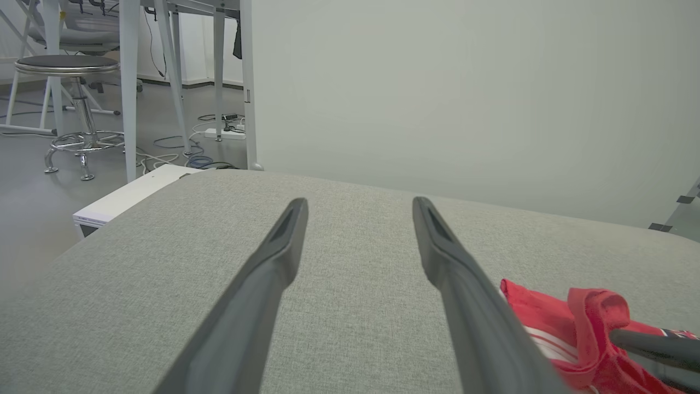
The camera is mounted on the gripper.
**Question:** Please tell me whether the garment near 553,317 or the spot at pixel 94,192 is farther from the camera.
[A] the garment near 553,317
[B] the spot at pixel 94,192
**Answer:** [B]

**Question:** Which is further into the scene, the spot at pixel 193,250 or the spot at pixel 569,52?
[A] the spot at pixel 193,250
[B] the spot at pixel 569,52
**Answer:** [B]

**Question:** camera to the spot at pixel 195,180 distance pls
[A] 0.969 m
[B] 0.479 m
**Answer:** [B]

**Question:** Of the spot at pixel 245,240 and the spot at pixel 136,15, which lies nearer to the camera?
[A] the spot at pixel 136,15
[B] the spot at pixel 245,240
**Answer:** [B]

**Question:** Compute the depth of the spot at pixel 617,197 in camera coordinates.
[A] 0.388 m
[B] 0.223 m
[C] 0.678 m
**Answer:** [C]

**Question:** The spot at pixel 94,192 is how far from the garment near 553,317?
[A] 1.465 m
[B] 2.302 m
**Answer:** [A]

